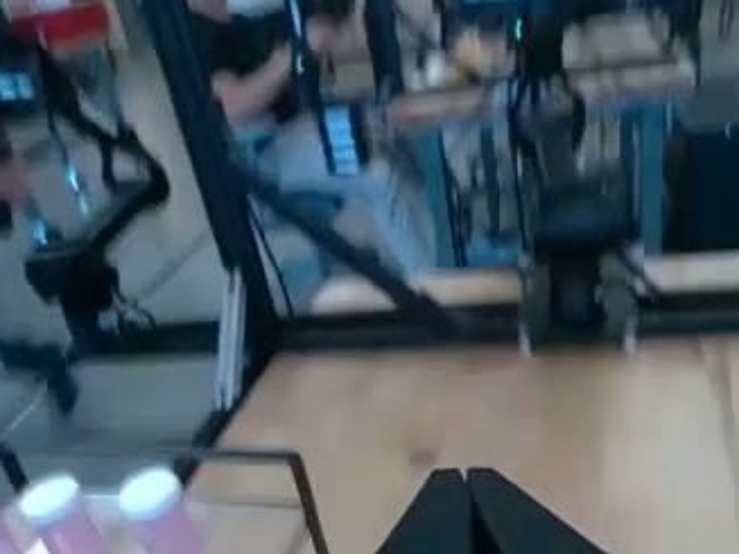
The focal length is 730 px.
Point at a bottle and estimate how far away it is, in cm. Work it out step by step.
Pixel: (150, 496)
Edge pixels: (145, 546), (194, 521)
Size in the image = sqrt((194 - 145)^2 + (546 - 521)^2) = 55 px
Real size: about 2.4 cm
Depth = focal length * real size / size in the image = 730 * 2.4 / 55 = 31.9 cm
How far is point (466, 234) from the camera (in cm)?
221.1
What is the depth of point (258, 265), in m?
0.83
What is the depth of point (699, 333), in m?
0.75
